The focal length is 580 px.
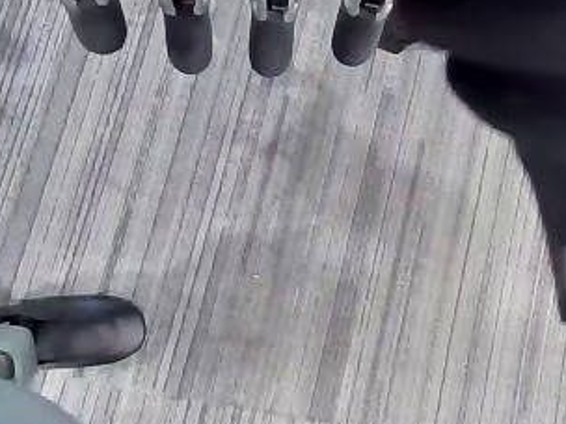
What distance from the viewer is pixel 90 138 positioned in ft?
1.941

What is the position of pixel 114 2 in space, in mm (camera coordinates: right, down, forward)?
(-47, -59, 157)

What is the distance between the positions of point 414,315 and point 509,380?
151mm

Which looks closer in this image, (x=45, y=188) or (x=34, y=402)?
(x=34, y=402)

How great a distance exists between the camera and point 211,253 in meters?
0.624

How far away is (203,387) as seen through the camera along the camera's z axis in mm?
627

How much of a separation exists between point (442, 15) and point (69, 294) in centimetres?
58.5

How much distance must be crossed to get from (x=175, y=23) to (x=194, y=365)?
0.499 m

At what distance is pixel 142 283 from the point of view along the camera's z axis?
606 millimetres

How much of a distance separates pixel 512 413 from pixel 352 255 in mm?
285

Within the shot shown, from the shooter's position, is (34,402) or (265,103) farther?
(265,103)

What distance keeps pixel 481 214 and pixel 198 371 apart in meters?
0.381

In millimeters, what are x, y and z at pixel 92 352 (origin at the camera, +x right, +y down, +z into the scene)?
(-183, 136, 561)

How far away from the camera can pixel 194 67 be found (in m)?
0.213

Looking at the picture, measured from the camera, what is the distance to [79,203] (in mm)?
590

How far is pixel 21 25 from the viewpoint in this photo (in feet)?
1.887

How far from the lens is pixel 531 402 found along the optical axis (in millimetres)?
736

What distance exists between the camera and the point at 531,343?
2.408 ft

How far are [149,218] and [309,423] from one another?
28.9 cm

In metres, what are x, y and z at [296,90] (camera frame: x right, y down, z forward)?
(0.018, -0.138, 0.647)

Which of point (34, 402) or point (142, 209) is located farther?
point (142, 209)
